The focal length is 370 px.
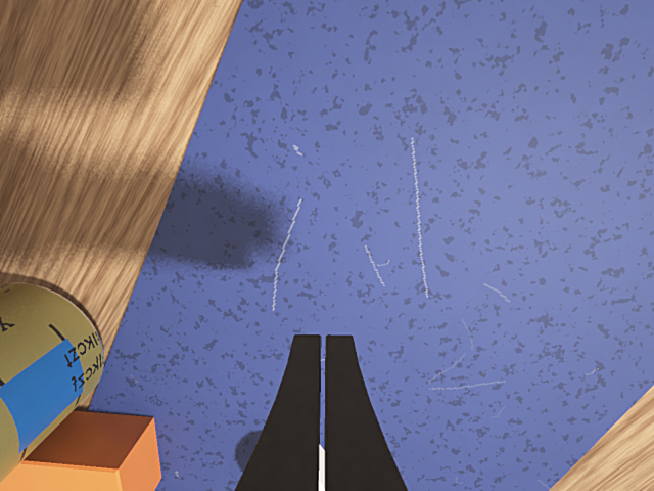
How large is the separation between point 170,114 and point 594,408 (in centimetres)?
22.7

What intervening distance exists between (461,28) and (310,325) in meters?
0.131

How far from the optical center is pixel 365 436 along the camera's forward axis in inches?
2.40

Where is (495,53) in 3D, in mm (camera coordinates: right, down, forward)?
(59, -68, 130)

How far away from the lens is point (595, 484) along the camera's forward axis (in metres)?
0.187

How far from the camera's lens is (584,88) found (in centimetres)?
13.2

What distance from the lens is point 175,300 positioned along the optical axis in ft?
0.553

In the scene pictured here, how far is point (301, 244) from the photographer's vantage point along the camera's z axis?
15.6cm

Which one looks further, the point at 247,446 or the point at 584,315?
the point at 247,446

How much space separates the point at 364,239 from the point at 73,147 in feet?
0.414

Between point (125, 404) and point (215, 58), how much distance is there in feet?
0.559

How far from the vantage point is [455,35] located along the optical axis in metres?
0.129

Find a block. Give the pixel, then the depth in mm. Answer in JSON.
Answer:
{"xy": [92, 456], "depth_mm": 165}

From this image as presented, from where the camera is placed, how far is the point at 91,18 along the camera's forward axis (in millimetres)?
137

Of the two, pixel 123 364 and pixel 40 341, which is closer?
pixel 40 341

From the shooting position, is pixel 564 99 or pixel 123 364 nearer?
pixel 564 99

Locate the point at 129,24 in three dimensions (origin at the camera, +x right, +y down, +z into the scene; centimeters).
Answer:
(-7.3, -8.2, 13.7)

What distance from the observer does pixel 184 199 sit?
0.154m
